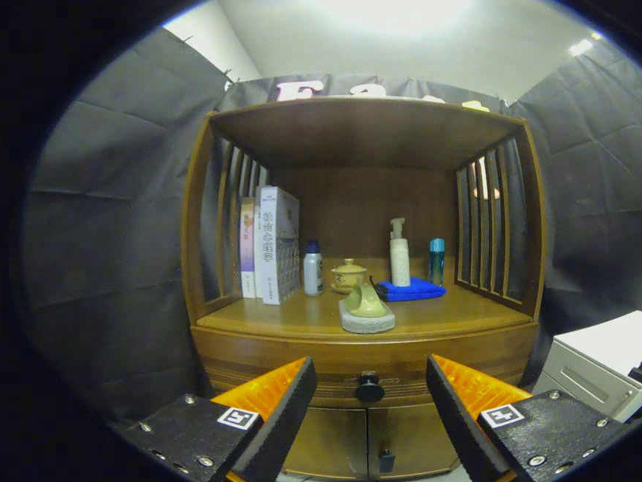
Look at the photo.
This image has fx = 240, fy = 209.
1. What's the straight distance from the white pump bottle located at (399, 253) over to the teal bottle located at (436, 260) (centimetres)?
Straight-line distance, the white pump bottle located at (399, 253) to the teal bottle located at (436, 260): 9.2 centimetres.
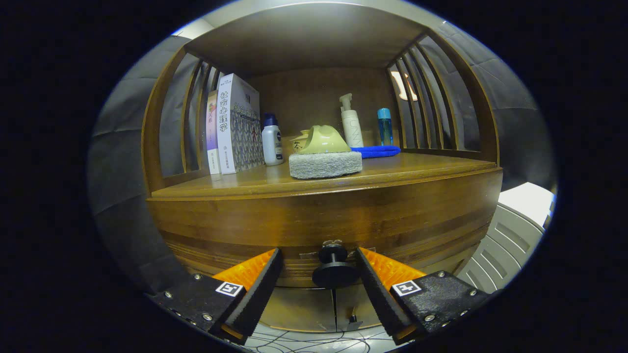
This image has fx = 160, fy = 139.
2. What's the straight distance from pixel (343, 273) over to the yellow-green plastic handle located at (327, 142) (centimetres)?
Straight-line distance, pixel (343, 273) to the yellow-green plastic handle located at (327, 142): 13.2 centimetres.
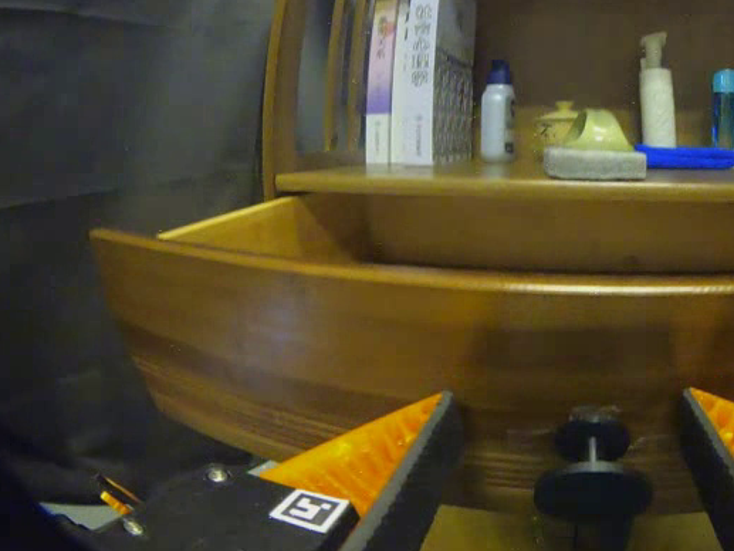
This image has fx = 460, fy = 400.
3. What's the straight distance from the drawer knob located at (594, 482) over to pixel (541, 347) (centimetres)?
Straight-line distance, the drawer knob located at (594, 482) to pixel (541, 347): 5.3 centimetres.
